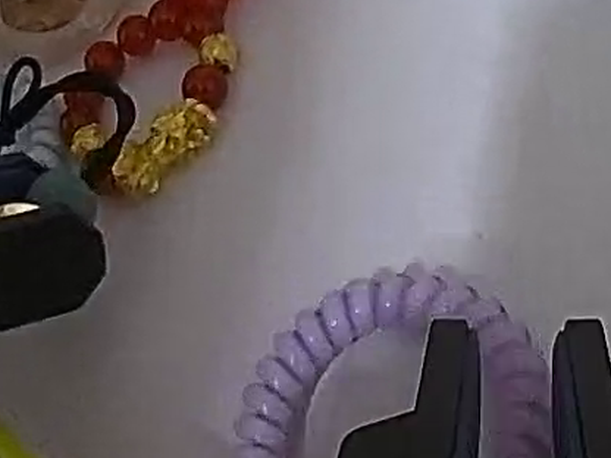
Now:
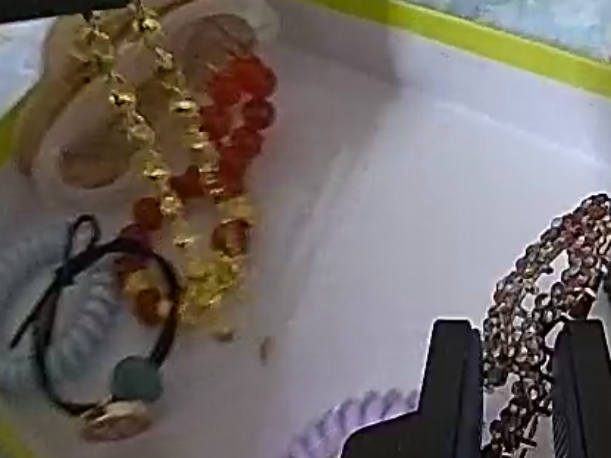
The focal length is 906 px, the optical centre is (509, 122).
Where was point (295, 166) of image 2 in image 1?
[289, 1]
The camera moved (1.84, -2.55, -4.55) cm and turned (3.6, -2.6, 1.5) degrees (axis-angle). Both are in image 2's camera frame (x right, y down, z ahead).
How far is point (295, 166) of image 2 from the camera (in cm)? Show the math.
Match in image 1: (289, 1)
Lens distortion: too large to triangulate
Estimated depth ~ 25.5 cm
